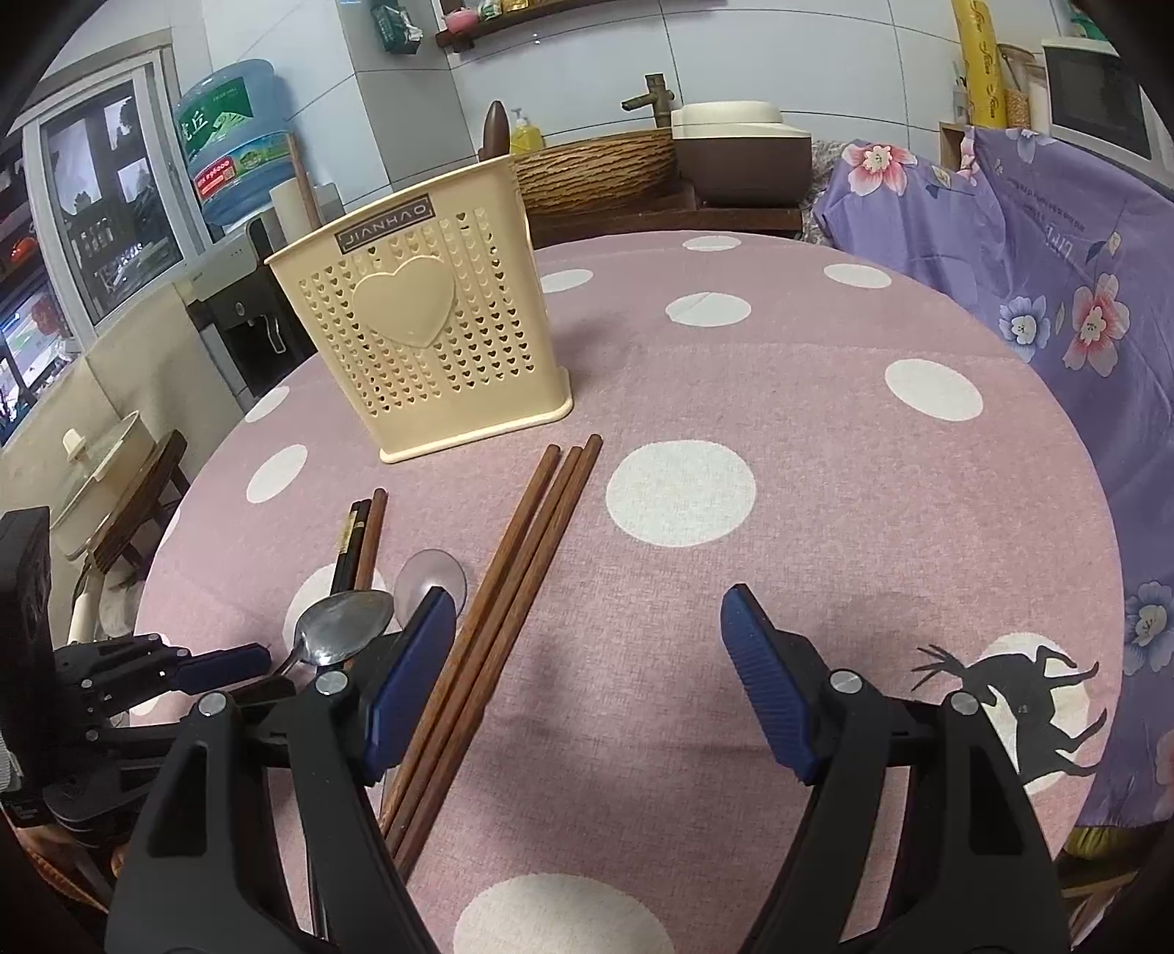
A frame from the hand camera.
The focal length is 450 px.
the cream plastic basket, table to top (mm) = 147
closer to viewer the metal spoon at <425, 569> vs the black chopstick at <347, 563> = metal spoon
